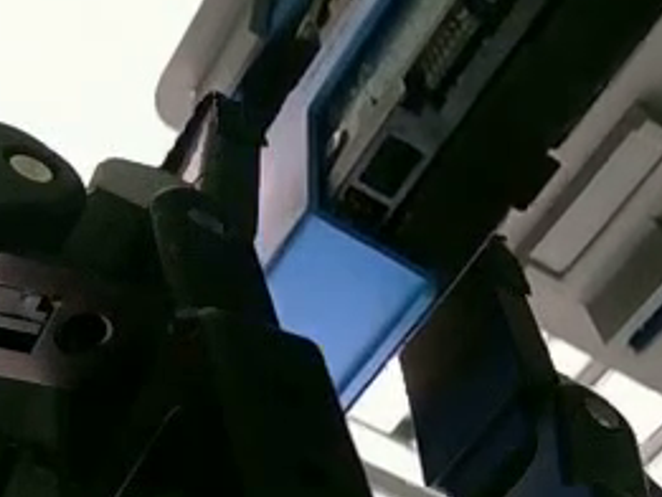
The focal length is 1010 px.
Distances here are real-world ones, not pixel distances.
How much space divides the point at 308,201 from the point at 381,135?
0.01m

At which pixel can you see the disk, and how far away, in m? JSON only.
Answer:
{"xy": [348, 297], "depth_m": 0.136}

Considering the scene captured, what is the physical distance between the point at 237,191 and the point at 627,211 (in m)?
0.20

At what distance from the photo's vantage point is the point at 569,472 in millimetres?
106

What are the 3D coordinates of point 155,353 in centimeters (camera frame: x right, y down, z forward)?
(-1.8, 1.1, 10.5)

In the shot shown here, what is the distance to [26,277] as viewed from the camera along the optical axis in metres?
0.10

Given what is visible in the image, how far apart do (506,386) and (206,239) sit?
0.04 m

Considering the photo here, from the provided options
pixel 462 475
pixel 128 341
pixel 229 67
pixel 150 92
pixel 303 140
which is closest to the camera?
pixel 128 341

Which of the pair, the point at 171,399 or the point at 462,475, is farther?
the point at 462,475

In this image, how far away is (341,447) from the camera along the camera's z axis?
0.09 metres

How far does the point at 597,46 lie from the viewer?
0.13m

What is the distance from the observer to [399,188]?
0.14 meters

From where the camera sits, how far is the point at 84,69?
0.29 metres

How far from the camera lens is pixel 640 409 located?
1.161 feet

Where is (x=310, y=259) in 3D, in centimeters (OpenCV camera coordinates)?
(-0.3, 0.2, 13.4)

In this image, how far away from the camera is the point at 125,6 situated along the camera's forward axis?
280mm

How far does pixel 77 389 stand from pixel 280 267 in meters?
0.04
